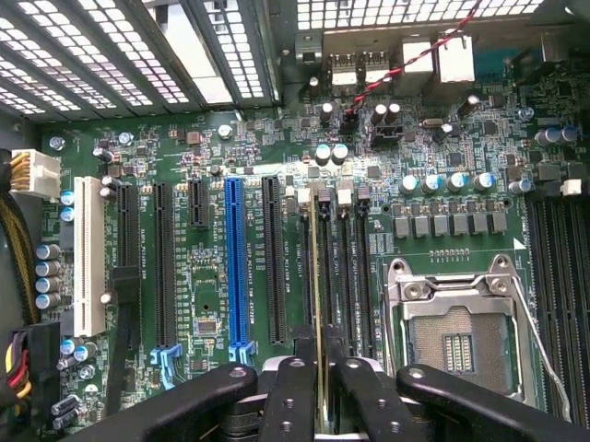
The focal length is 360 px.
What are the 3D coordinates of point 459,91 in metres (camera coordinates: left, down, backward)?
(-0.087, -0.070, -0.189)

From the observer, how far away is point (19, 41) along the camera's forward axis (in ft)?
0.459

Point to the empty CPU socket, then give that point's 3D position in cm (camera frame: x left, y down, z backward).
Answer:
(455, 345), at (-8.6, 6.4, -19.3)

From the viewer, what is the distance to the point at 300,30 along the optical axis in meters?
0.174

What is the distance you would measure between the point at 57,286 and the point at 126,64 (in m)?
0.131

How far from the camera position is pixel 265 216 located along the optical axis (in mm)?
199

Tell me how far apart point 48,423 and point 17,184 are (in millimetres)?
128

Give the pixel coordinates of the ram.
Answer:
(317,275)

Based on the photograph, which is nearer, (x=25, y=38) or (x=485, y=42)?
(x=25, y=38)

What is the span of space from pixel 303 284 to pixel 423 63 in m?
0.129

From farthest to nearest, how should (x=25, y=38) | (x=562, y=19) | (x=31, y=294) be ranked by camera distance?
(x=31, y=294), (x=562, y=19), (x=25, y=38)

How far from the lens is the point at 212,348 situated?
0.200 metres

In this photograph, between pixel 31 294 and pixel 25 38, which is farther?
pixel 31 294

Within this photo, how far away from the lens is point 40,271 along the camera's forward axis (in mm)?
200

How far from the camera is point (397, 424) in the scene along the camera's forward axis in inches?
3.00

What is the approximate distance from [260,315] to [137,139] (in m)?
0.125

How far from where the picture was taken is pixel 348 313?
19.7cm

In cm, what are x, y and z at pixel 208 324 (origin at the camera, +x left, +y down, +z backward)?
(4.7, 5.5, -20.1)

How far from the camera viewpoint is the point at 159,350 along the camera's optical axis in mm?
190
